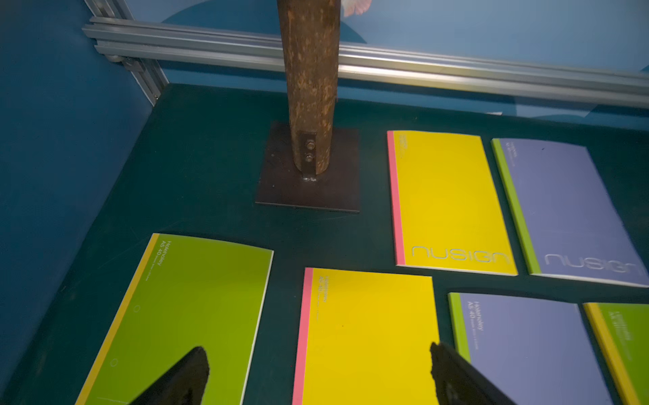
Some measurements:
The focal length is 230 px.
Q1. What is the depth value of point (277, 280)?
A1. I'd say 264 millimeters.

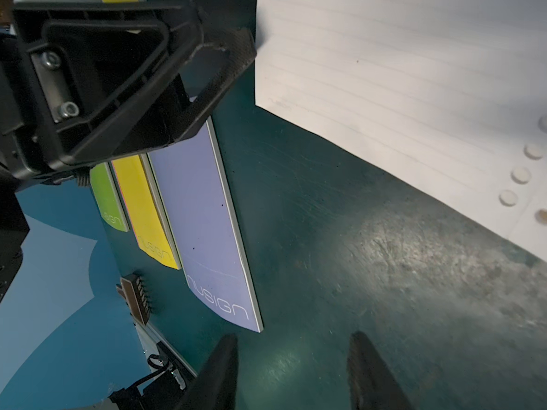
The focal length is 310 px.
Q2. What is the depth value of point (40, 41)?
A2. I'd say 124 millimeters.

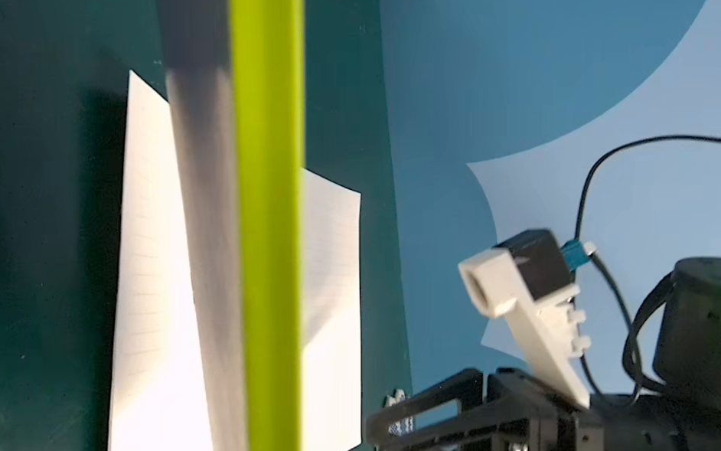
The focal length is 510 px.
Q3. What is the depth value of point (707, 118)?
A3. I'd say 568 millimeters.

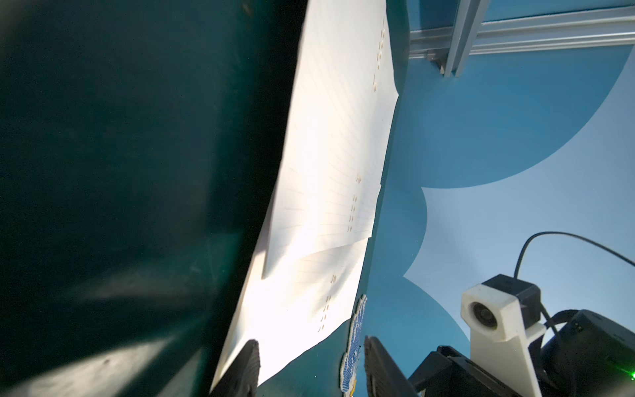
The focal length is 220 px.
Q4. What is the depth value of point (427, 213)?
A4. I'd say 505 millimeters.

